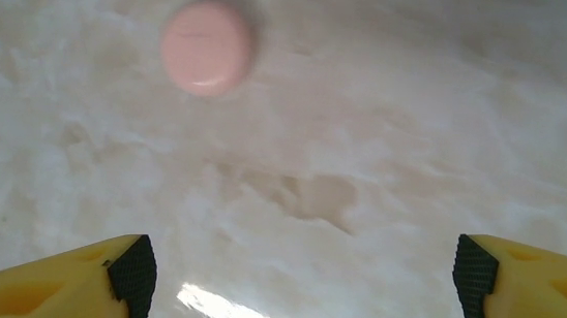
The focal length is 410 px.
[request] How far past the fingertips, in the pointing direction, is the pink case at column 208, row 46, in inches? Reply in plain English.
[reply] The forward offset of the pink case at column 208, row 46 from the gripper's fingertips along the tool axis is 5.4 inches.
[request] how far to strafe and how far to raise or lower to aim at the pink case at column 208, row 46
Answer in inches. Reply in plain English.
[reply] The planar move that aligns the end effector with the pink case at column 208, row 46 is 2.0 inches left and 0.2 inches up.
